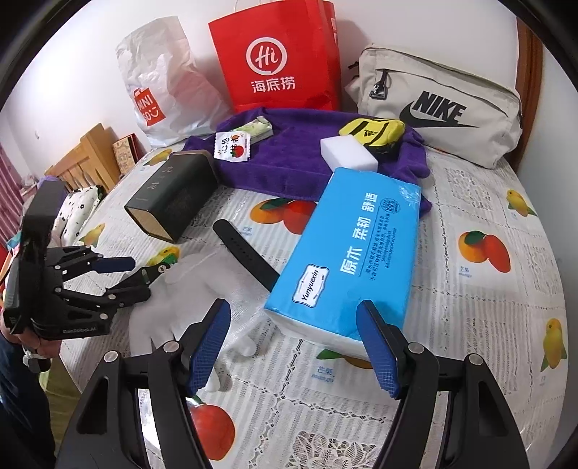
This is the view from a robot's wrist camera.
### Farther one, the spot at (125, 224) or the tissue pack at (354, 249)? Answer in a sentence.
That would be the spot at (125, 224).

### What's the straight distance from the tissue pack at (354, 249) over to the spot at (207, 103), in millimetres? Tell me briefly.
Just about 467 millimetres.

### Depth of the spot at (207, 103) from the viewer, in millimetres? Answer in a sentence.
It's 396 millimetres away.

### Depth-wise, how much farther is the spot at (262, 133) than the spot at (352, 317), in millimetres? Answer in a sentence.
The spot at (262, 133) sits 241 millimetres further back.

### Given 280 millimetres, is the spot at (409, 321) nearer the camera than that?
Yes

